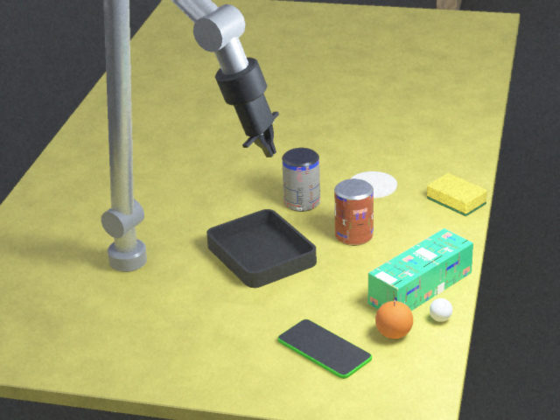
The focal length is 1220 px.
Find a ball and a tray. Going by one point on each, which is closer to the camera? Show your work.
Ball: at (440, 310), depth ≈ 209.2 cm
Tray: at (262, 248), depth ≈ 232.5 cm
Comparison: 209.2 < 232.5
Closer to the camera: ball
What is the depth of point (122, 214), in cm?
222.1
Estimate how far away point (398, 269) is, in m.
2.13
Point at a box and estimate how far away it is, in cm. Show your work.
Location: (422, 270)
Edge pixels: (368, 304), (472, 243)
Span in the image = √((472 − 368)² + (304 − 243)²) = 121 px
Actual span ≈ 22.2 cm
Distance from the camera = focal length × actual span ÷ span in the image = 1220 × 22.2 ÷ 121 = 223.8 cm
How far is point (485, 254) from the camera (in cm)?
342.1
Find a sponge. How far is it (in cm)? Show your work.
Location: (457, 194)
Edge pixels: (430, 183), (482, 206)
Span in the image = √((482 − 430)² + (206 − 183)²) = 57 px
Actual span ≈ 11.3 cm
Distance from the camera = focal length × actual span ÷ span in the image = 1220 × 11.3 ÷ 57 = 241.9 cm
